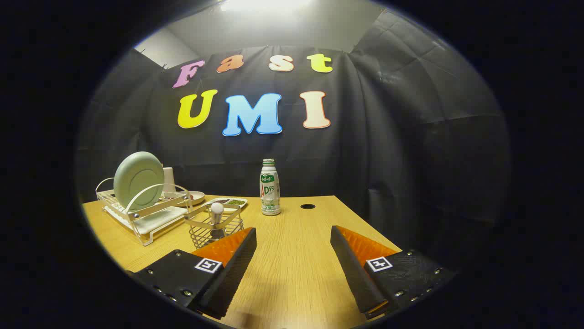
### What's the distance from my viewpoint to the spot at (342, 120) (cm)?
82 cm

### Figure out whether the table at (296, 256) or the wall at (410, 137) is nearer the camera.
the table

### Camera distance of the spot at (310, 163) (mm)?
821 mm

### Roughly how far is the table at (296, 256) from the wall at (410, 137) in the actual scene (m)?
0.70 m

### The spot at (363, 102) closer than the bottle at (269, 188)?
no

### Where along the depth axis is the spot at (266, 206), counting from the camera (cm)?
44 cm

